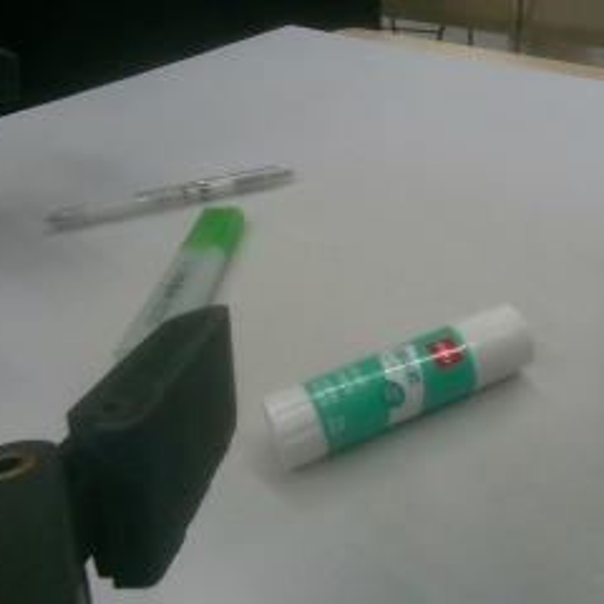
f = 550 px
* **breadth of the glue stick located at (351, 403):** 0.024 m.
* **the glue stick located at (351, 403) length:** 0.096 m.
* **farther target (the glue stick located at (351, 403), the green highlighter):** The green highlighter.
